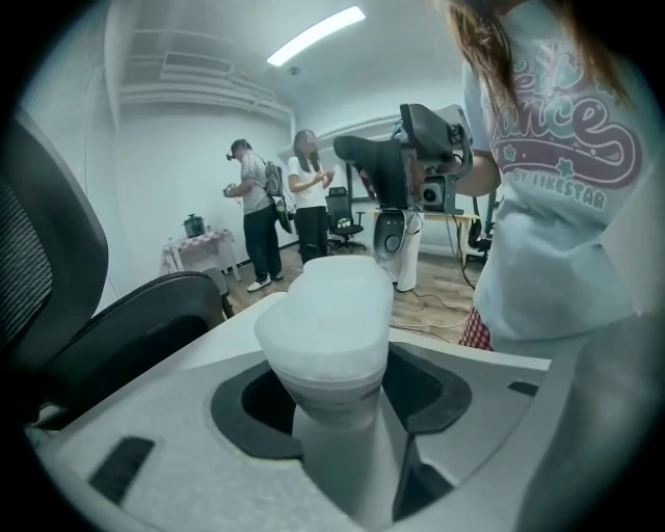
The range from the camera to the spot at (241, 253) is 2.44 m.
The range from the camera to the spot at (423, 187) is 0.18 m.
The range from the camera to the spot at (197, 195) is 1.66 m.
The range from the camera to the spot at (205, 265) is 2.04 m.
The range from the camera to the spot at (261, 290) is 1.79 m.
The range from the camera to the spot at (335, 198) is 2.70 m.
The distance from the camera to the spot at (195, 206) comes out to 1.67 m.
